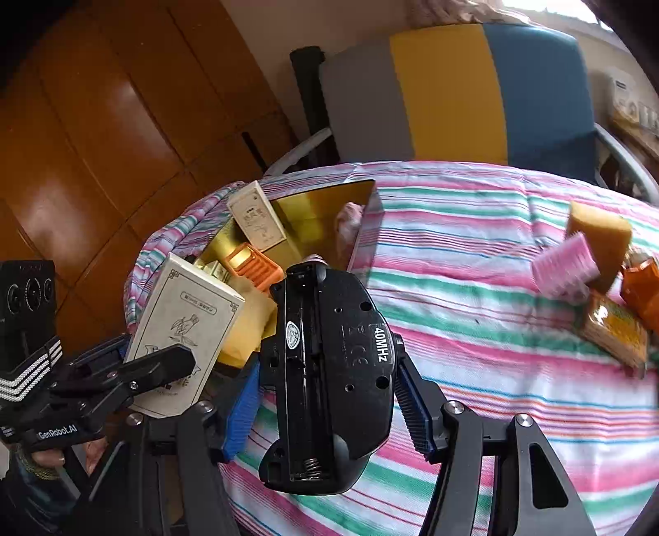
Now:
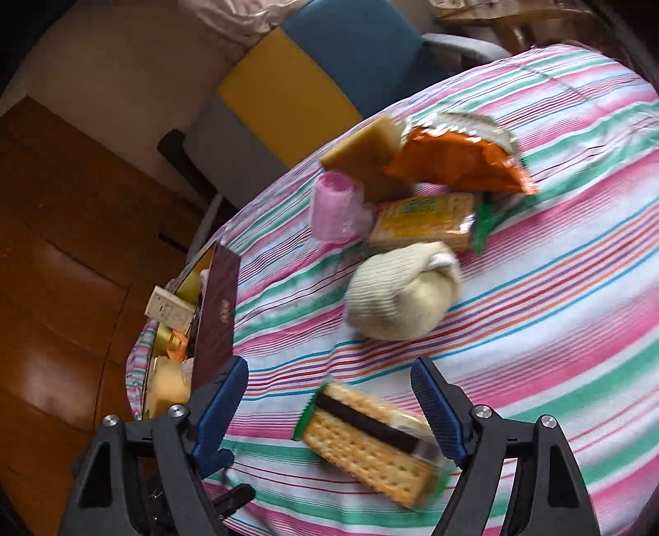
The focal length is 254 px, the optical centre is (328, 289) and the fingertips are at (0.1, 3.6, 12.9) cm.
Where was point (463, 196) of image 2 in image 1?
[645, 328]
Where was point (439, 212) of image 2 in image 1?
[632, 330]
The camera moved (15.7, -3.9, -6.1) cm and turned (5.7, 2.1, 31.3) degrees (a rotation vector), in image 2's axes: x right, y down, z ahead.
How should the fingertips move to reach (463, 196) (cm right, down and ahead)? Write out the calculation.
Same point in image 1: (645, 328)
Lens distortion: too large to triangulate
Depth by eye ≈ 16.0 cm
Right of the camera ≈ 10.0 cm
Down from the camera ≈ -6.9 cm
From the fingertips = (right, down, depth) - fingertips = (10.0, -6.9, 16.0) - (0.1, 3.6, 12.9) = (9.9, -10.5, 3.1) cm
Is that point where the fingertips would close? no
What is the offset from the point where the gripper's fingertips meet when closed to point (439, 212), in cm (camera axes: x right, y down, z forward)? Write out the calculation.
Same point in image 1: (632, 330)
Lens distortion: too large to triangulate
Depth by eye ≈ 16.8 cm
Right of the camera ≈ 8.1 cm
Down from the camera ≈ -5.6 cm
From the fingertips = (right, down, depth) - fingertips = (8.1, -5.6, 16.8) - (0.1, 3.6, 12.9) = (8.0, -9.2, 3.9) cm
Is that point where the fingertips would close? no
